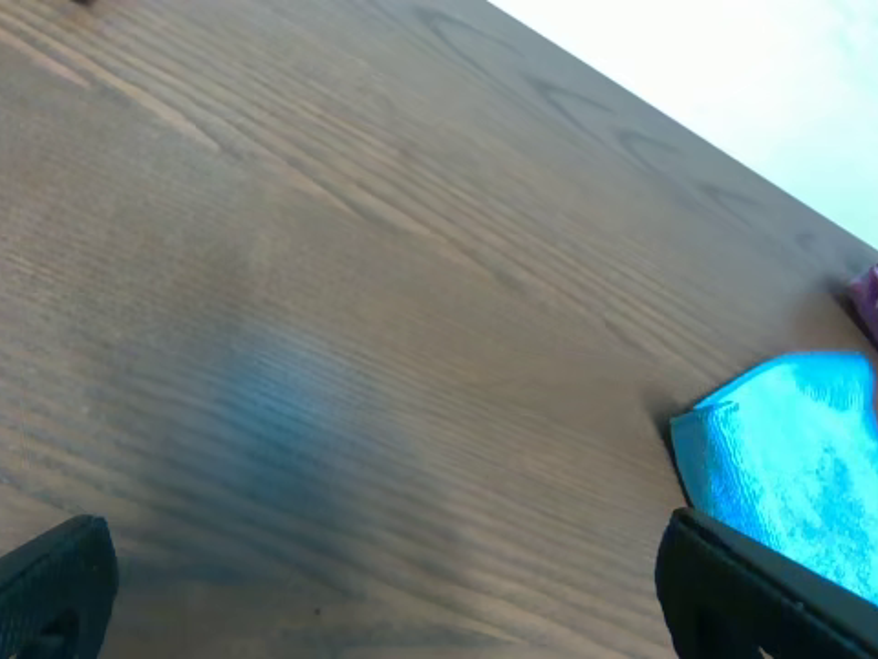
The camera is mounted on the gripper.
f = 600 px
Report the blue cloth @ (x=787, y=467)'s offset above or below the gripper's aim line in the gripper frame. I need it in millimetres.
down: 153
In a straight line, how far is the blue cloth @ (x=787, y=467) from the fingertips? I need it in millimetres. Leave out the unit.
353
